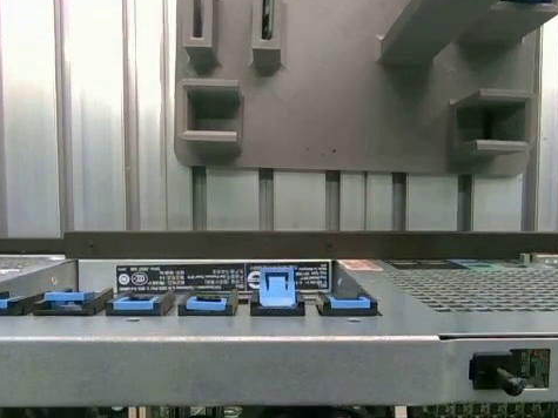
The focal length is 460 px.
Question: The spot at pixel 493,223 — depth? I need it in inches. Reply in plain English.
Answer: Roughly 11.0 in from the viewpoint.

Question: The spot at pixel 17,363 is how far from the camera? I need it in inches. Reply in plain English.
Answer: It's 4.1 in away.

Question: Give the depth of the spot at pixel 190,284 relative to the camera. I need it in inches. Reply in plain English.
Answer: Roughly 10.2 in.

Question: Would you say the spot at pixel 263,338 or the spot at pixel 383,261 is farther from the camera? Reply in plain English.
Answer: It's the spot at pixel 383,261.

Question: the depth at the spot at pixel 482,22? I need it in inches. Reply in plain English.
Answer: I'd estimate 10.1 in.

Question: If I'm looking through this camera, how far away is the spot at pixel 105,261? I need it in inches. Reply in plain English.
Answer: About 10.2 in.

